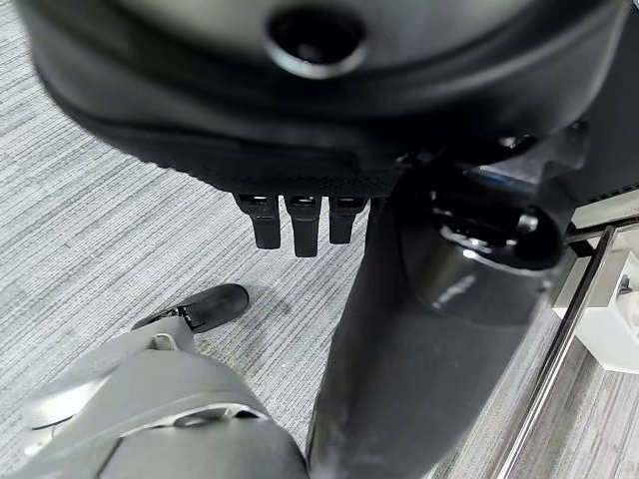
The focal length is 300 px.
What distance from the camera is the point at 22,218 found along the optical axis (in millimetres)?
528

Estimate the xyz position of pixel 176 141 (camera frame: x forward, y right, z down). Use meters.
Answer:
(0.063, -0.033, -0.023)

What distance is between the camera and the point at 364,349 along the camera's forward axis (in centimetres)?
7.6

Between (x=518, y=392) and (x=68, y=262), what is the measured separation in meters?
1.046

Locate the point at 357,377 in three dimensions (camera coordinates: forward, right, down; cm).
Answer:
(7.9, 0.6, 3.3)

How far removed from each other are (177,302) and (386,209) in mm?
609

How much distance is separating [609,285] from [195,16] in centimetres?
103.3

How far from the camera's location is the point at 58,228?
0.544 metres

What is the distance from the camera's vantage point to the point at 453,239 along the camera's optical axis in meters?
0.061

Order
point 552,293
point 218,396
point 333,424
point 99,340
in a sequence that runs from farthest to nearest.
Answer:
1. point 552,293
2. point 99,340
3. point 218,396
4. point 333,424

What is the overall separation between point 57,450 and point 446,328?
0.558ft

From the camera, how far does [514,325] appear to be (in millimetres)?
66

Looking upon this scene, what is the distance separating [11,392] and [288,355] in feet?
1.497

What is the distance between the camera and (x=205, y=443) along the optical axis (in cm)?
12.6

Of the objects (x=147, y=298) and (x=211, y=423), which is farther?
(x=147, y=298)

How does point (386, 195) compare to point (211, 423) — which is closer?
point (386, 195)

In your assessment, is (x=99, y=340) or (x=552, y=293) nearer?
(x=99, y=340)

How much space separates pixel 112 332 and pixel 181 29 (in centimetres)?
64.5

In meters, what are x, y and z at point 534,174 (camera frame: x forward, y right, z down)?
(0.061, 0.040, -0.016)

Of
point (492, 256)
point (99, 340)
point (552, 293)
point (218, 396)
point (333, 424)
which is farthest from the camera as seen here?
point (552, 293)

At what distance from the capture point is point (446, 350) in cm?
6.8

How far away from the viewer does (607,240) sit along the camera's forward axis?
2.429ft

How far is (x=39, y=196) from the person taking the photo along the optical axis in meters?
0.543
